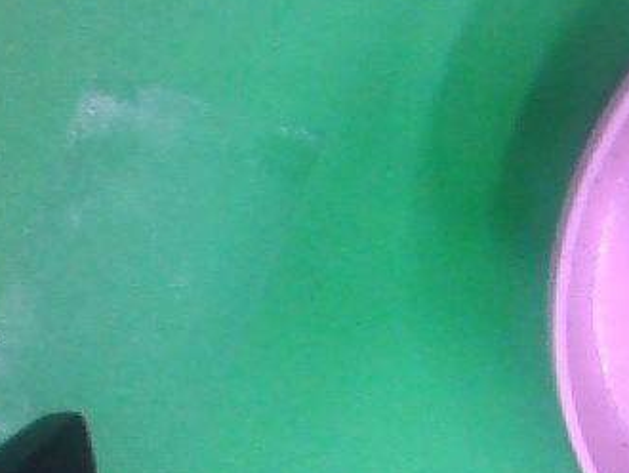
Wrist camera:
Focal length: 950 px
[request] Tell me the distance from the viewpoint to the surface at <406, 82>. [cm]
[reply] It's roughly 22.9 cm from the lens.
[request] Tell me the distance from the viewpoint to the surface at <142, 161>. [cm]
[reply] About 22.9 cm from the camera.
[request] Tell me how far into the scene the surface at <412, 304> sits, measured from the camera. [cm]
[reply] 24.3 cm.
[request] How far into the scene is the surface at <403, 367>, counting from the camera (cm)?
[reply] It's about 24.7 cm away.
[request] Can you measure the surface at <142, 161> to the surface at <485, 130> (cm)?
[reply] Around 8.3 cm.
